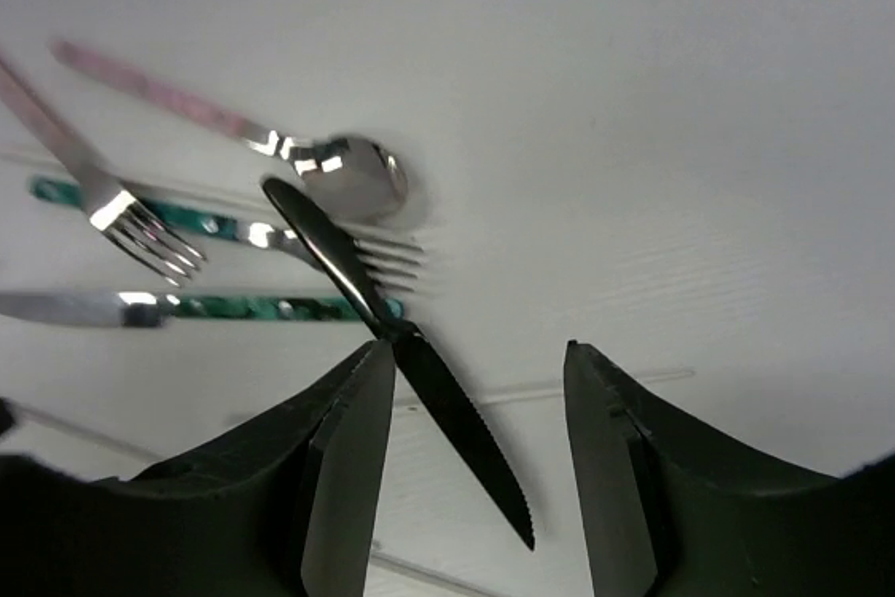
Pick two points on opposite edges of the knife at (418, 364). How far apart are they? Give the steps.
Physical size ≈ 20.1 cm
Edges: (282, 180), (529, 513)
Size in the image = √((529 - 282)² + (513 - 180)²) = 415 px
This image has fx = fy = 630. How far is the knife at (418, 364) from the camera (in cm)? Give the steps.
Depth = focal length × physical size / size in the image = 630 × 20.1 / 415 = 30.5 cm
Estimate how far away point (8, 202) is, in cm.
32.9
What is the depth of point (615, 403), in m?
0.10
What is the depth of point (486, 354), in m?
0.31
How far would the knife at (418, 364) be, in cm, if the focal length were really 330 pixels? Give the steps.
Depth = focal length × physical size / size in the image = 330 × 20.1 / 415 = 16.0 cm
